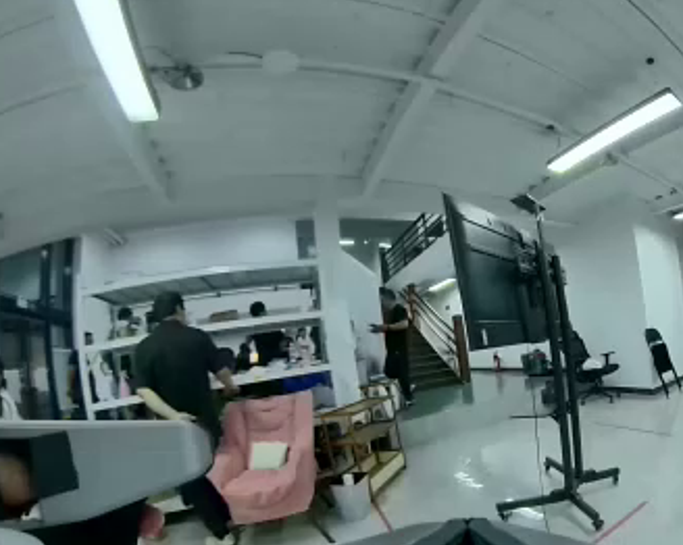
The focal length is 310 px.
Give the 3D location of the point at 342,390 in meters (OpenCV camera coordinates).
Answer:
(-0.033, 1.067, 2.866)

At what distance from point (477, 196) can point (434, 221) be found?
2.870m

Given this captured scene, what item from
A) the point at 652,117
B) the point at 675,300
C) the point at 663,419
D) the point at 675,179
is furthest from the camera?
the point at 675,300

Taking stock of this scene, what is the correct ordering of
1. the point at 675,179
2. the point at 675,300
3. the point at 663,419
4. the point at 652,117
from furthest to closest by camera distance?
the point at 675,300 > the point at 675,179 > the point at 663,419 > the point at 652,117

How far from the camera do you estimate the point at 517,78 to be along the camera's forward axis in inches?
78.36

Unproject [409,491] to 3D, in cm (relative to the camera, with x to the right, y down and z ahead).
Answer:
(38.5, 156.1, 189.2)

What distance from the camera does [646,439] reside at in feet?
4.840

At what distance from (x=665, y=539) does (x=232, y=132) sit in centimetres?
382.3

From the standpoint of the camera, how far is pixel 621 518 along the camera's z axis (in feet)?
2.611

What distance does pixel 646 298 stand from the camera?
9.384 feet

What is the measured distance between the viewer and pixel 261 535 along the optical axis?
1718 millimetres

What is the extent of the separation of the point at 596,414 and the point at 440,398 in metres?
2.131

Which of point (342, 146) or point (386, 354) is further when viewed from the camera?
point (386, 354)

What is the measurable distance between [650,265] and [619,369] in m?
1.611

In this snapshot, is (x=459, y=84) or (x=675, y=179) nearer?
(x=459, y=84)

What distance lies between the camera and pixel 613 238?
3383mm

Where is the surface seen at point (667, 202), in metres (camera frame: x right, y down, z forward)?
(4.442, -1.424, 3.073)

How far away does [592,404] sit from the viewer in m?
2.799

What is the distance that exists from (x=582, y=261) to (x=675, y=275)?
66.86 inches

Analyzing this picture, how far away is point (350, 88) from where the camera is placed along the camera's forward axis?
229.8 cm

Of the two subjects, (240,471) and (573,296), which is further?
(573,296)

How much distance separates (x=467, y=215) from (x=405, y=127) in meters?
1.355

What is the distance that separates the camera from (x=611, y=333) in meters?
3.218
